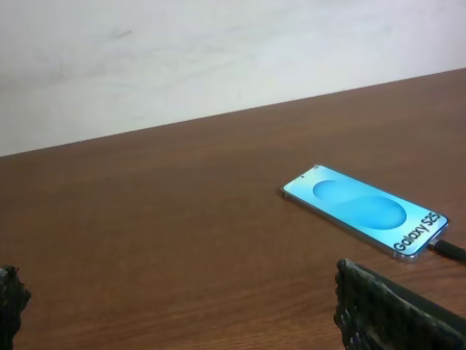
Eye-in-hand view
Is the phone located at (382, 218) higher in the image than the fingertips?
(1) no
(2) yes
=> (2)
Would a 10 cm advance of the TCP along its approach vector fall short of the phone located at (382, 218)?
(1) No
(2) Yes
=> (2)
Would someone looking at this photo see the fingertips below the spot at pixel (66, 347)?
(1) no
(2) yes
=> (1)
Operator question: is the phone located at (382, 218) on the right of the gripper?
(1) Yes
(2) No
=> (1)
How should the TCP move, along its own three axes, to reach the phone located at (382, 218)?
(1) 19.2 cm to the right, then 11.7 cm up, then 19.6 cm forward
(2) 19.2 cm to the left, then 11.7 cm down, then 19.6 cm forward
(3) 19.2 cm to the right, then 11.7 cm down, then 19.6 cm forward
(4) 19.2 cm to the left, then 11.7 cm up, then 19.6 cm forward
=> (3)
